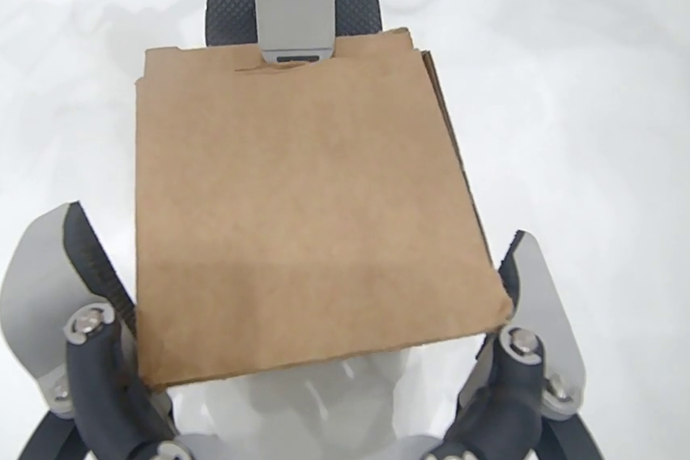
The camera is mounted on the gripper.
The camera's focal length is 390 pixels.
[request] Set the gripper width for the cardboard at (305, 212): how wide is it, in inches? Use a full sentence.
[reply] A grasp on the cardboard at (305, 212) requires a jaw opening of about 3.4 inches.
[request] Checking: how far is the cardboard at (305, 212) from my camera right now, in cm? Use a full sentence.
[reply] The cardboard at (305, 212) lies at roughly 9.6 centimeters from the camera.
